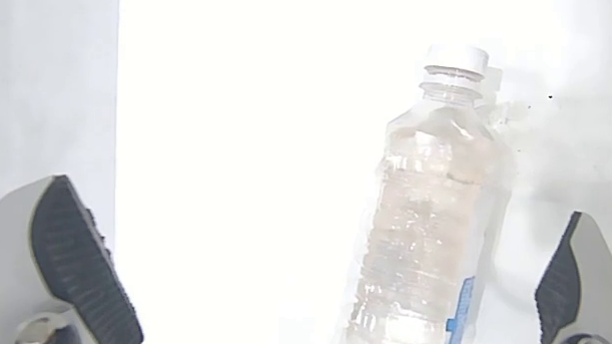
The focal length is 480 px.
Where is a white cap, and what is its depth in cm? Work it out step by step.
Pixel: (460, 57)
Opposite edges: (427, 53), (487, 65)
Apparent size = √((487 - 427)² + (65 - 53)²) = 61 px
True size ≈ 2.9 cm
Distance from the camera = focal length · true size / apparent size = 480 · 2.9 / 61 = 22.8 cm
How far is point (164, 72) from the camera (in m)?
0.338
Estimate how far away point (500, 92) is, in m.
0.260
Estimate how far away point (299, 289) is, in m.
0.311
